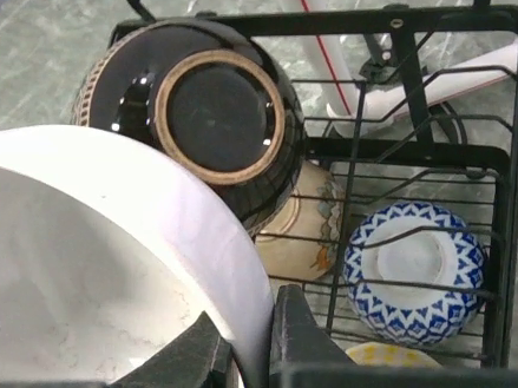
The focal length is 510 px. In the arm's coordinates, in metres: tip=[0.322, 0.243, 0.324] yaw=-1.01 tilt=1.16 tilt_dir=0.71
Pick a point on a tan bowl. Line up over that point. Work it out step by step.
Tan bowl: pixel (297, 260)
Spot straight below the gripper: (264, 291)
Gap right in the picture ≈ -0.066 m, after correcting for the viewing angle (in raw pixels, the point is right of the landing spot)
Gap up in the picture ≈ 0.060 m
Picture right, in the arm's axes = (cos(yaw), sin(yaw)) = (cos(-1.01), sin(-1.01)) = (0.532, -0.847)
Picture up, in the arm's axes = (-sin(yaw), cos(yaw)) = (0.847, 0.532)
Move = gap right × picture right + gap up × picture up = -0.066 × (0.532, -0.847) + 0.060 × (0.847, 0.532) = (0.016, 0.088) m
New position = tip + move = (0.322, 0.243) + (0.016, 0.088) = (0.338, 0.331) m
Length of the move = √(0.016² + 0.088²) = 0.089 m
Lined up to begin with (within 0.02 m)? 0.089 ≥ 0.02, so no
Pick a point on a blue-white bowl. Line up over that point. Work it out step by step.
Blue-white bowl: pixel (415, 315)
Spot straight below the gripper: (264, 291)
Gap right in the picture ≈ 0.022 m
Gap up in the picture ≈ 0.014 m, after correcting for the viewing angle (in raw pixels, the point is below the landing spot)
Picture right, in the arm's axes = (cos(yaw), sin(yaw)) = (cos(-1.01), sin(-1.01)) = (0.532, -0.847)
Picture up, in the arm's axes = (-sin(yaw), cos(yaw)) = (0.847, 0.532)
Move = gap right × picture right + gap up × picture up = 0.022 × (0.532, -0.847) + 0.014 × (0.847, 0.532) = (0.024, -0.011) m
New position = tip + move = (0.322, 0.243) + (0.024, -0.011) = (0.346, 0.232) m
Length of the move = √(0.024² + (-0.011)²) = 0.026 m
Lined up to begin with (within 0.02 m)? 0.026 ≥ 0.02, so no
